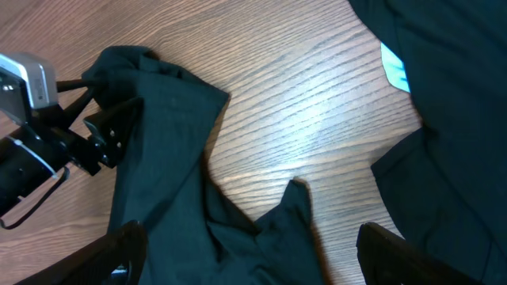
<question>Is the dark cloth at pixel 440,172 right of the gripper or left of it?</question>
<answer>right</answer>
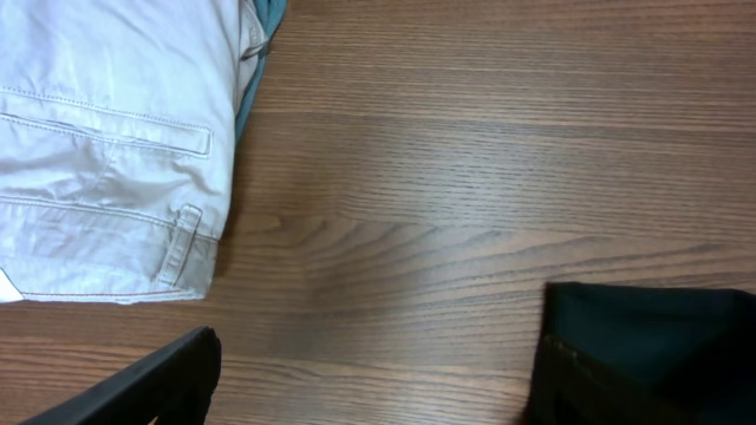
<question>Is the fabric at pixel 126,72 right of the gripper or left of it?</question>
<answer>left</answer>
